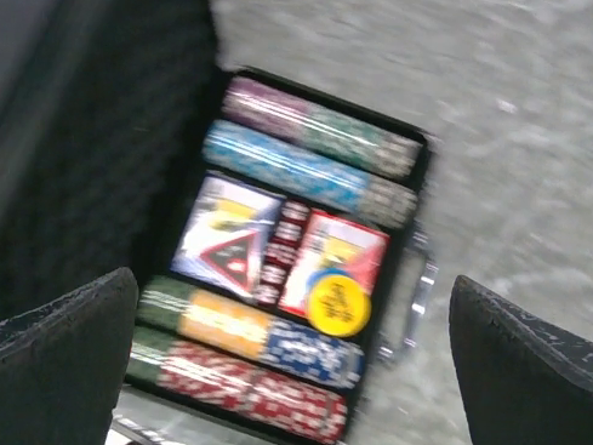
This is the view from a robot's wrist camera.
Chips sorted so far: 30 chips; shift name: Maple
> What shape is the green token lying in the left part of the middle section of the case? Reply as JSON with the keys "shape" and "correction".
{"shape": "triangle", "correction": "The token is red, not green."}
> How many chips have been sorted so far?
So far, 30 chips have been sorted.
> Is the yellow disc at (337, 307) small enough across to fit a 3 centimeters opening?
Nope.
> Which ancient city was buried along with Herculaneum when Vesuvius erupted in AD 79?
Pompeii
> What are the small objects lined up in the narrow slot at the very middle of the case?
They are a row of small red dice.
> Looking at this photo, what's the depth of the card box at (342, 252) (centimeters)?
45.3 centimeters.
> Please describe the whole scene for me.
An open black case sits on a grey surface, holding rows of colourful gaming chips with packs of cards and other game pieces between them. Its dark textured lid is folded back at the left. Dark gripper fingers show at the lower left and lower right edges.
